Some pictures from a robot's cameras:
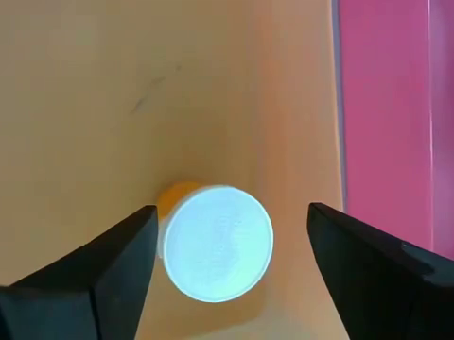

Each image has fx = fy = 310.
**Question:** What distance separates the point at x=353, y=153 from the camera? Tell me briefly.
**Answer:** 21.9 cm from the camera.

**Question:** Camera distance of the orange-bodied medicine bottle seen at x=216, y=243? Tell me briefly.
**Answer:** The depth is 12.2 cm.

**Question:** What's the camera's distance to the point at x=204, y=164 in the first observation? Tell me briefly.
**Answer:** 18.5 cm or so.

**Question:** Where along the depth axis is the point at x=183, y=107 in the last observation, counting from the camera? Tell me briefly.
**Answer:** I'd say 17.9 cm.

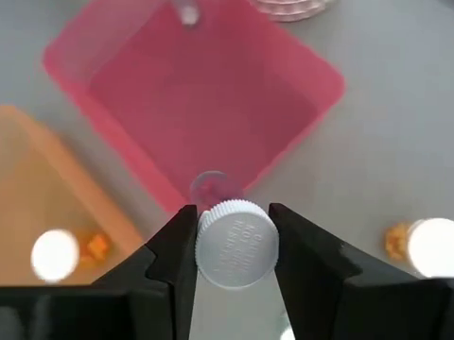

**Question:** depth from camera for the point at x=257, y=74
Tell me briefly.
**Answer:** Roughly 33.6 cm.

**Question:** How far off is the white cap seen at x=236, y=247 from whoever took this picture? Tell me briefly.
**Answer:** It's 9.1 cm away.

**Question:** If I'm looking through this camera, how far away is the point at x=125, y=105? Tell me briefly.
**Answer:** 35.9 cm, roughly.

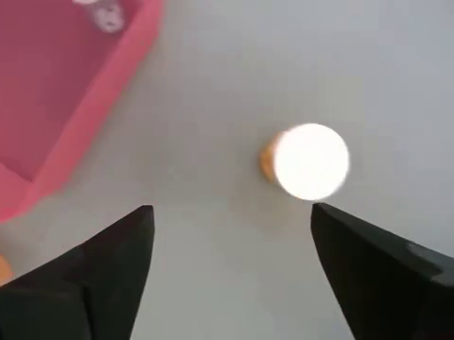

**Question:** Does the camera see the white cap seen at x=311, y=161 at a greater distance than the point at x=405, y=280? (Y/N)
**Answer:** Y

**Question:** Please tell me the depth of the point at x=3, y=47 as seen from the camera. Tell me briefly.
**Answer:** Estimated at 23.5 cm.

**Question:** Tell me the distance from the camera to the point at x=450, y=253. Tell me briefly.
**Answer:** Close to 26.1 cm.

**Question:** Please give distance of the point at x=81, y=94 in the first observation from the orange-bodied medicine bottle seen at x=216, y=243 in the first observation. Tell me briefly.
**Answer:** About 10.9 cm, straight-line.

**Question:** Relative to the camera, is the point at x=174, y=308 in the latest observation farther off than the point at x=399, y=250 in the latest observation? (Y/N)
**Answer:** Y

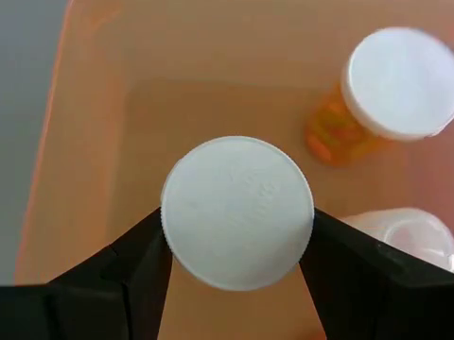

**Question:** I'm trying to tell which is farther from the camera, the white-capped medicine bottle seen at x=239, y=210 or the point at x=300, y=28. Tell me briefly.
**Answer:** I think the point at x=300, y=28.

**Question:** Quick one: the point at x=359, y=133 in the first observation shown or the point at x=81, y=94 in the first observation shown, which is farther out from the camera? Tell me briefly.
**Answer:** the point at x=359, y=133 in the first observation shown

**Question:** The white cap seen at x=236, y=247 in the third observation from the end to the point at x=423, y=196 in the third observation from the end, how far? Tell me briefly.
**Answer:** approx 26.6 cm

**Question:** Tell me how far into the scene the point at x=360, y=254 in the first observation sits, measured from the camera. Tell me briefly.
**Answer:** Estimated at 7.8 cm.

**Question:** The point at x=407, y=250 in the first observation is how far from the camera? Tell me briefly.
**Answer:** 7.3 cm, roughly.

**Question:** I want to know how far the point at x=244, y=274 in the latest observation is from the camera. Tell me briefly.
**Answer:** Roughly 8.9 cm.

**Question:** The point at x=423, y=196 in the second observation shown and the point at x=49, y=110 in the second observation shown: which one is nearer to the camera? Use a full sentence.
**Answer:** The point at x=423, y=196 in the second observation shown is closest.

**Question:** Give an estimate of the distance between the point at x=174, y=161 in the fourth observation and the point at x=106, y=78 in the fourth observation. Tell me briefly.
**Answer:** My estimate is 6.2 cm.

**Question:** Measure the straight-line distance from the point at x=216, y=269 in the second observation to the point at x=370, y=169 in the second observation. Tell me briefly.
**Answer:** About 25.4 cm apart.

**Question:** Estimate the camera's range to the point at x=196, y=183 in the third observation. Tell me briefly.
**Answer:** I'd estimate 24.9 cm.

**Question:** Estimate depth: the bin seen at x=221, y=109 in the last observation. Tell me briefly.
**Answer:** About 18.0 cm from the camera.

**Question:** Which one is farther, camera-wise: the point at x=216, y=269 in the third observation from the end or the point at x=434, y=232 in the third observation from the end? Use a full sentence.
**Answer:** The point at x=434, y=232 in the third observation from the end is further away.

